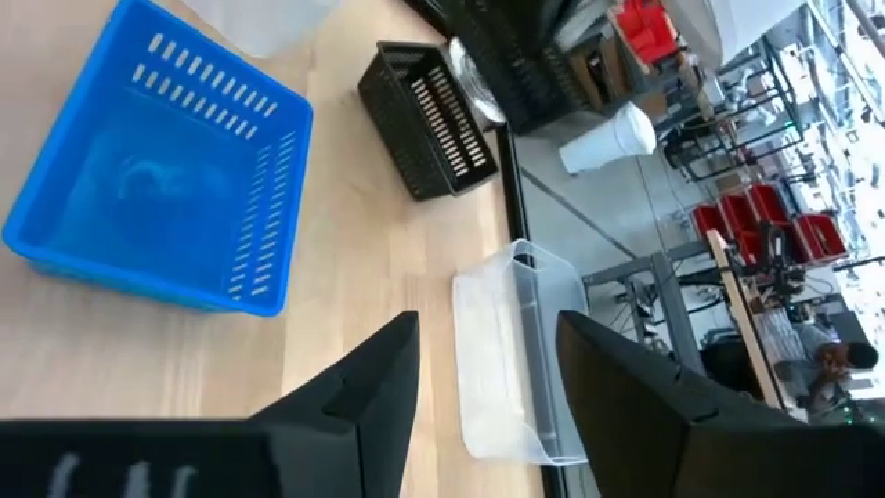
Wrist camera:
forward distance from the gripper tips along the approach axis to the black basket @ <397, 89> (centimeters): 32
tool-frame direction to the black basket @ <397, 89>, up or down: up
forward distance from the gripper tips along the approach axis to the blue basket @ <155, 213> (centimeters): 15
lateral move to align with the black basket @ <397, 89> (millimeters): left 53
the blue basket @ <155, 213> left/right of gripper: left
